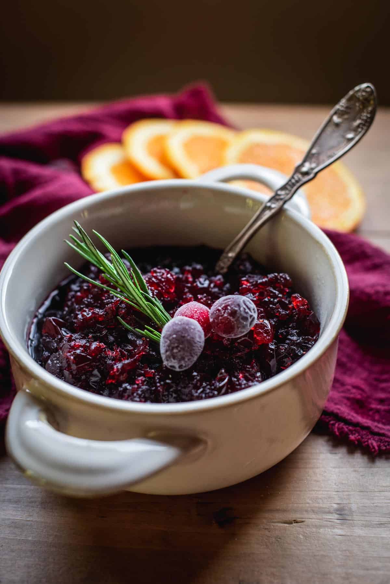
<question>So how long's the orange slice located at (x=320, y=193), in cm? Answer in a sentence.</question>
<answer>In real life, the orange slice located at (x=320, y=193) is about 7.7 cm long.</answer>
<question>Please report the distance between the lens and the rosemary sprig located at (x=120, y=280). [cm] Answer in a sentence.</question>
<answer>From the lens, the rosemary sprig located at (x=120, y=280) is about 31.0 cm away.</answer>
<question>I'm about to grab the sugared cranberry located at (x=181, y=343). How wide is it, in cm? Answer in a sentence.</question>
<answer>In reality, the sugared cranberry located at (x=181, y=343) is 1.3 cm wide.</answer>
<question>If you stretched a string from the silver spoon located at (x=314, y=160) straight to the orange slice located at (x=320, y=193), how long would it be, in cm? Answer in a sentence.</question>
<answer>From the silver spoon located at (x=314, y=160) to the orange slice located at (x=320, y=193) it is 10.0 cm.</answer>
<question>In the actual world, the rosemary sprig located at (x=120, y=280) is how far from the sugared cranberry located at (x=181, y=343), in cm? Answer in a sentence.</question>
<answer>The vector from the rosemary sprig located at (x=120, y=280) to the sugared cranberry located at (x=181, y=343) has a length of 4.5 cm.</answer>
